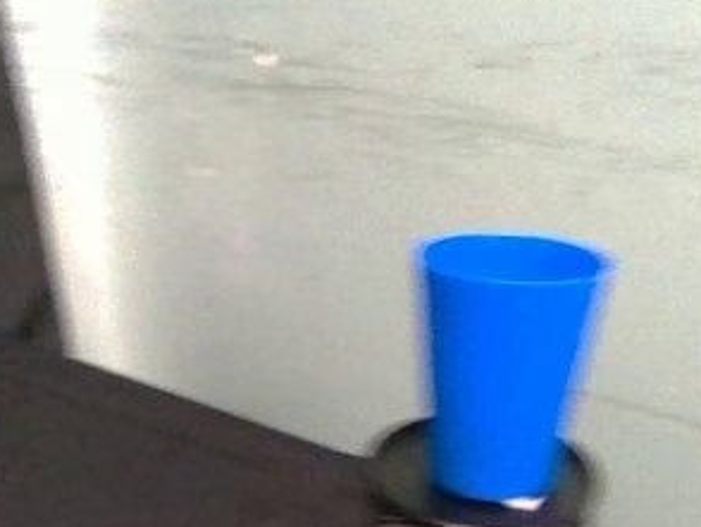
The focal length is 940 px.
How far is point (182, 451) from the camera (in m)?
0.553
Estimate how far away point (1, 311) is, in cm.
94.7
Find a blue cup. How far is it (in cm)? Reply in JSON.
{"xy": [509, 294], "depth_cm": 28.6}
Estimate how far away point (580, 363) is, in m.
0.308
